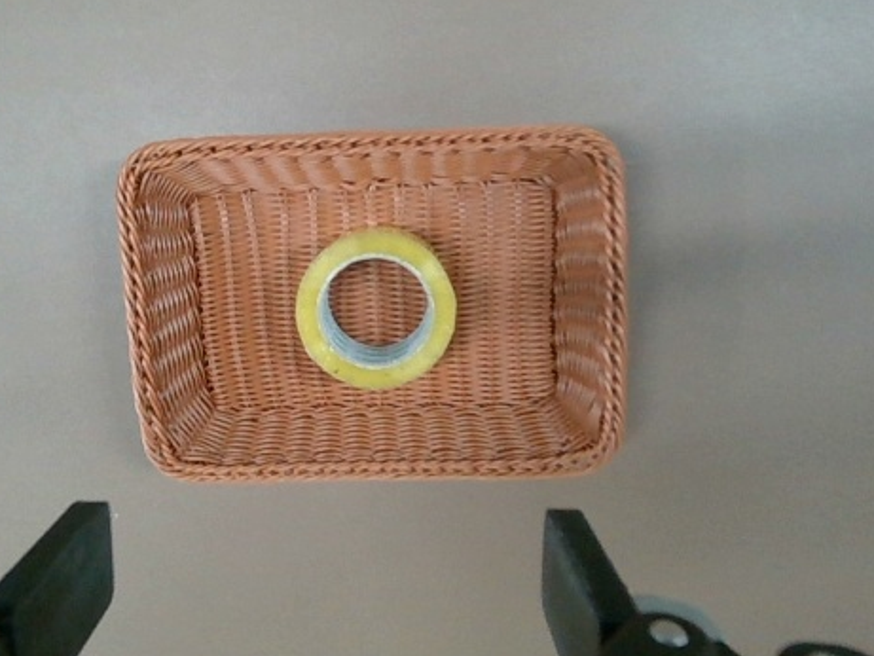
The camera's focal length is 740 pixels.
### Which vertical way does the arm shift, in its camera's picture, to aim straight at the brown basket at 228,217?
Looks like up.

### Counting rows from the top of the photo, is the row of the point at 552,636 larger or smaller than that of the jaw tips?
The row number is larger for the point at 552,636.

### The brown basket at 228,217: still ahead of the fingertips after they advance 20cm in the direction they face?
yep

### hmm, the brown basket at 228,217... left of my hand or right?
I'm going with left.

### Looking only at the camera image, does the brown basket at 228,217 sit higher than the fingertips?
Yep.

